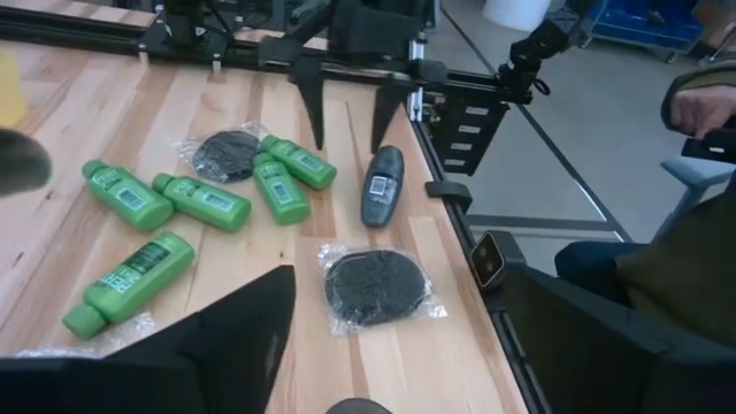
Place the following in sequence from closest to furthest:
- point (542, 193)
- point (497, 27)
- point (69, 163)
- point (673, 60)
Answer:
point (69, 163) < point (542, 193) < point (497, 27) < point (673, 60)

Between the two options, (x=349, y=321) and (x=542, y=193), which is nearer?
(x=349, y=321)

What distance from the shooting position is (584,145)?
2.68 metres

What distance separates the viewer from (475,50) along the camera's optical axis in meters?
3.38

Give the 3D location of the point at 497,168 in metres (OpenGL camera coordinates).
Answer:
(0.768, 0.256, -2.250)

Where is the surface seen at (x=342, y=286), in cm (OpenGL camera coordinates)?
(-2.6, -7.1, -35.0)

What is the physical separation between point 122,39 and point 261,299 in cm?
69.0

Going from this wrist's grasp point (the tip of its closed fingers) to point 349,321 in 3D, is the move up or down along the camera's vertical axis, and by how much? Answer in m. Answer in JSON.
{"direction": "down", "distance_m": 0.079}

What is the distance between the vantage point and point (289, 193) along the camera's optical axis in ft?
1.30

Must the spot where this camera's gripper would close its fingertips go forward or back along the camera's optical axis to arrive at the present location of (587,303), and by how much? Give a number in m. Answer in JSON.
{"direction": "back", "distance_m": 0.031}

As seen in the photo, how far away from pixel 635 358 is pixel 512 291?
0.04 m

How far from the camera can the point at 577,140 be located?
2705 mm

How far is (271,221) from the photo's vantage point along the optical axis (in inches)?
15.70

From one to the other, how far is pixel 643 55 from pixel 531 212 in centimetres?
436.6

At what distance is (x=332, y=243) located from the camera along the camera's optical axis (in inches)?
15.47

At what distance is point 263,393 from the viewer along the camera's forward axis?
83 millimetres

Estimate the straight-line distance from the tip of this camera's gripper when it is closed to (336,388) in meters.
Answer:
0.22

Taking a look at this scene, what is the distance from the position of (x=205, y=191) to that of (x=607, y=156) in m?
2.94

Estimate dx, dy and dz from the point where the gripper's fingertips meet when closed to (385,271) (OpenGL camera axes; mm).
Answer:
(5, -41, -256)

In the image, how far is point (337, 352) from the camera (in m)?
0.31

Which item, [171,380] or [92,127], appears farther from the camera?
[92,127]

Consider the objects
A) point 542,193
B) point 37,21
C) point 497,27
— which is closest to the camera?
point 37,21

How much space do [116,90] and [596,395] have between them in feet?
2.06

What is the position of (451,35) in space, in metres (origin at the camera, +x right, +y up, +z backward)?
(0.781, 1.693, -3.571)

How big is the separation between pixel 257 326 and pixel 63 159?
0.46m

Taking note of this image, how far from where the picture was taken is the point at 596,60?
13.717 feet

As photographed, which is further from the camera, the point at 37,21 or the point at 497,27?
the point at 497,27
